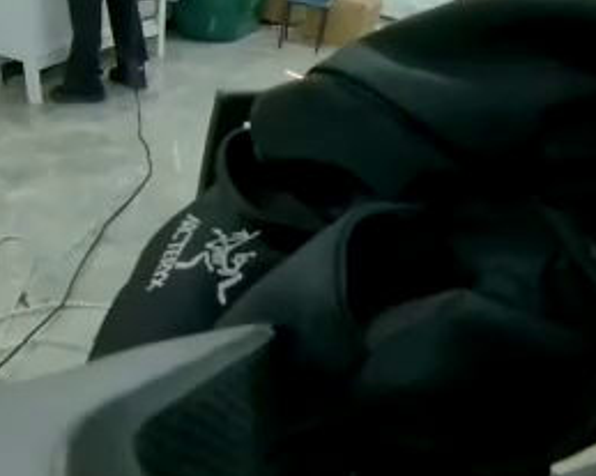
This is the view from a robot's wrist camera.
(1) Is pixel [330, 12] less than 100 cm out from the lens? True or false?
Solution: False.
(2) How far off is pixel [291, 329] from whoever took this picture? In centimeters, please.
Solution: 10.8 cm.
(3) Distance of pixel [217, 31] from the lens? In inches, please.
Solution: 96.1 in.
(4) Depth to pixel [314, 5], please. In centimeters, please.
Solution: 233.9 cm.
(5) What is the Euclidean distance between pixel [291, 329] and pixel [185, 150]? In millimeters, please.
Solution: 1427 mm.
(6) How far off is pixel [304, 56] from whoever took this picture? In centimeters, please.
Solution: 247.0 cm.
